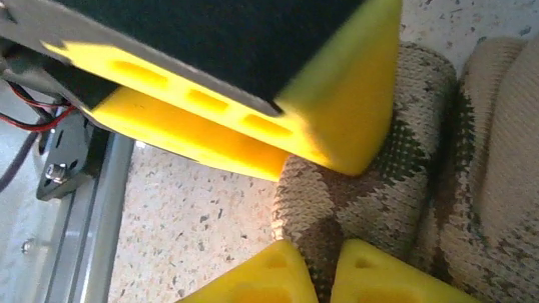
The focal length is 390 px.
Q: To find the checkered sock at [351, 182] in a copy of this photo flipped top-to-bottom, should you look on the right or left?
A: right
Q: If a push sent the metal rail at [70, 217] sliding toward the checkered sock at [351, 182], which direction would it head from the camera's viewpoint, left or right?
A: right
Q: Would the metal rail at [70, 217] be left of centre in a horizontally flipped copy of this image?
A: no
